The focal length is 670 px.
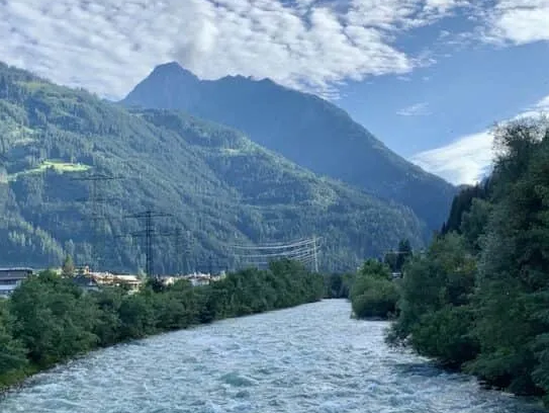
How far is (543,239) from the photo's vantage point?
81.5 ft

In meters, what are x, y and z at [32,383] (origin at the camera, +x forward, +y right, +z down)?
(33.70, -12.84, 9.39)

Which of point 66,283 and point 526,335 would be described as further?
point 66,283

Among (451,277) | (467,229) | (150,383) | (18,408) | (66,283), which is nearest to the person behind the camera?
(18,408)

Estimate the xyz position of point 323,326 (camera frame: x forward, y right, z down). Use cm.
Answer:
(6876, 487, 1238)

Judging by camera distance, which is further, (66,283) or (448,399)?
(66,283)

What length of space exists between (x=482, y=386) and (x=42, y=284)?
28.6m

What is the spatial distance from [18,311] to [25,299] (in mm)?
1139

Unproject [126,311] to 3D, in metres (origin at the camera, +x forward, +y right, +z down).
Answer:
(60.15, -13.69, 9.72)

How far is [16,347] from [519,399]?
23029mm

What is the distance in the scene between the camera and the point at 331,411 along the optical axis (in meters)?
24.5

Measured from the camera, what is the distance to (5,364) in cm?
3094

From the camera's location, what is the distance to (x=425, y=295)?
41814mm

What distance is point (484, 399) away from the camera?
89.2 ft

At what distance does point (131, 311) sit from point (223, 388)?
32.3m

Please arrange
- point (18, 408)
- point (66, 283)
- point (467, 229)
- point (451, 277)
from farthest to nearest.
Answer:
point (467, 229) > point (66, 283) > point (451, 277) > point (18, 408)

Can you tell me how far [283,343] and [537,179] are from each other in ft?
89.0

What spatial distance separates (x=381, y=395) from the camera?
2803 cm

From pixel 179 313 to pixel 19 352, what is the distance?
133ft

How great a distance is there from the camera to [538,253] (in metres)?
27.7

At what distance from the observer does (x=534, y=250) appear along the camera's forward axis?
27.5 meters

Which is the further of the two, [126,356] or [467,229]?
[467,229]

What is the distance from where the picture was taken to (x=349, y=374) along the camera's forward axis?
112 feet
